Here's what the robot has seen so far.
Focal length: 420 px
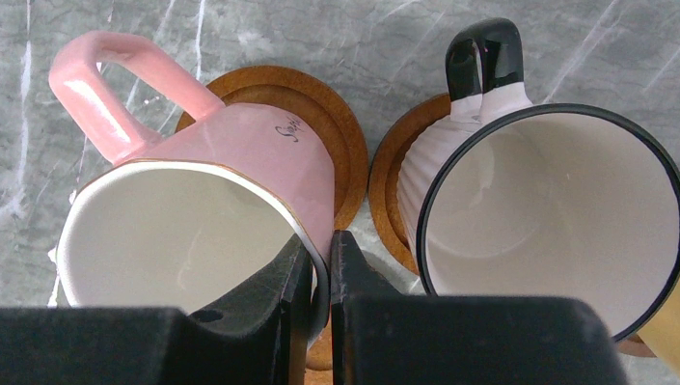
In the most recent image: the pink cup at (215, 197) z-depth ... 19 cm
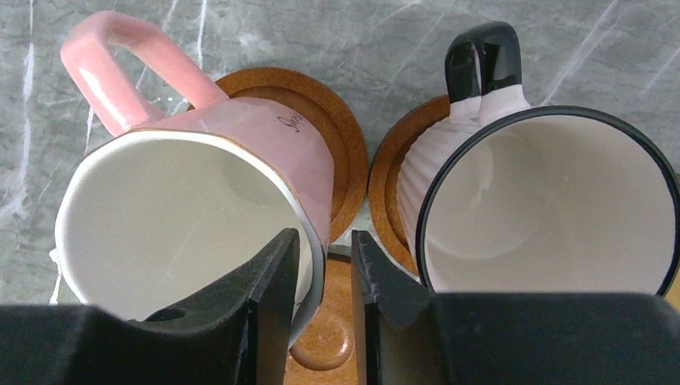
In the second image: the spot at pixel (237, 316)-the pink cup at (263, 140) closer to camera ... the spot at pixel (237, 316)
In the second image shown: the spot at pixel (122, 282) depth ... 14 cm
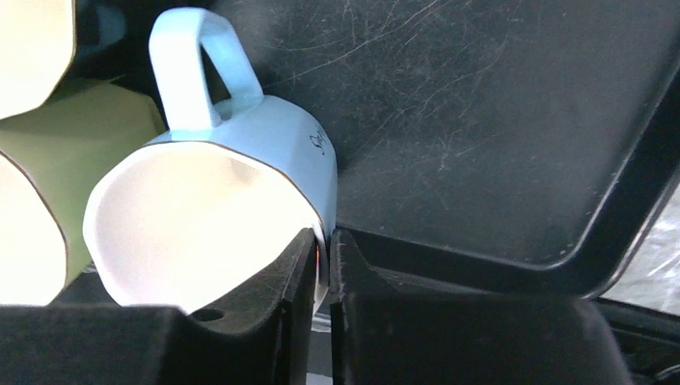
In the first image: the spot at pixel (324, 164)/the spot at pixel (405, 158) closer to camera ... the spot at pixel (324, 164)
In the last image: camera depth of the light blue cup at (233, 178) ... 20 cm
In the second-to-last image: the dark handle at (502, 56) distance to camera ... 14 cm
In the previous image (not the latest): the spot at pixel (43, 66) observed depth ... 24 cm
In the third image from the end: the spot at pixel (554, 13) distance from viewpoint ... 22 cm
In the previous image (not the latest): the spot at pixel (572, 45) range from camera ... 22 cm
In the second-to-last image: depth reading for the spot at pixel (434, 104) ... 22 cm
